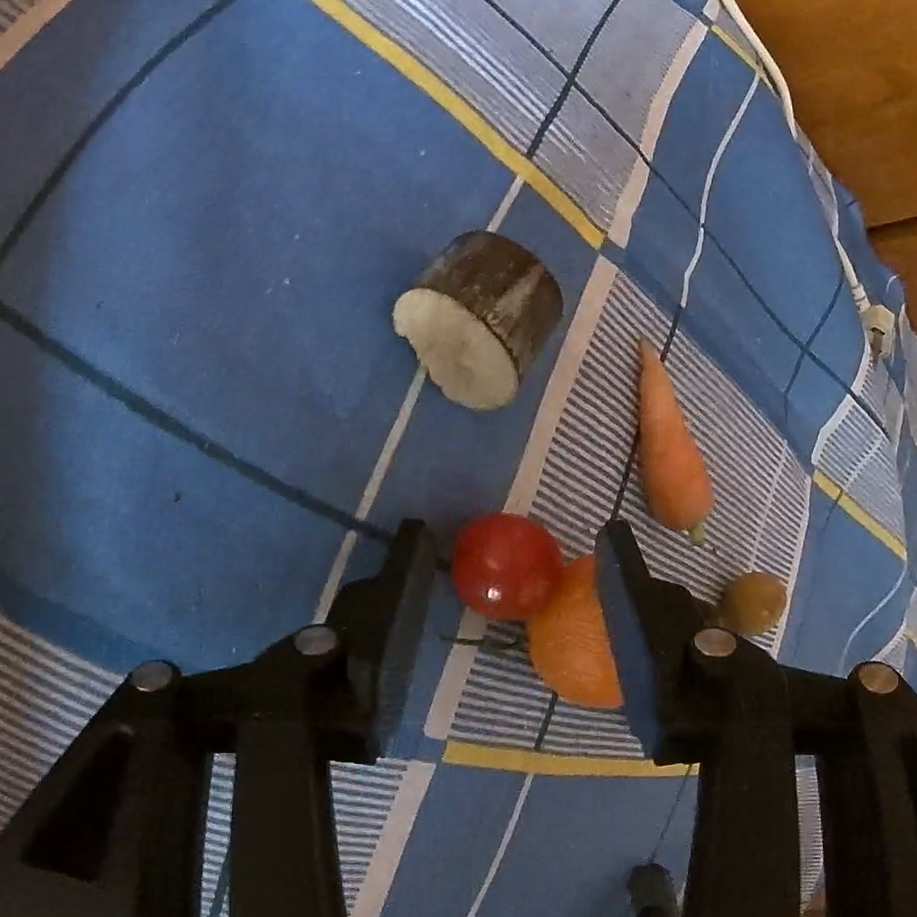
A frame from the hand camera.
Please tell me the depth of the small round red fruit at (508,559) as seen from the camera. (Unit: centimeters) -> approx. 11.9 cm
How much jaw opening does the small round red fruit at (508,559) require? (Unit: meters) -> approx. 0.025 m
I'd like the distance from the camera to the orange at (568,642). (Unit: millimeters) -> approx. 119 mm
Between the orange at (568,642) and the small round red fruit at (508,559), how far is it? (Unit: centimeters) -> approx. 2.5 cm
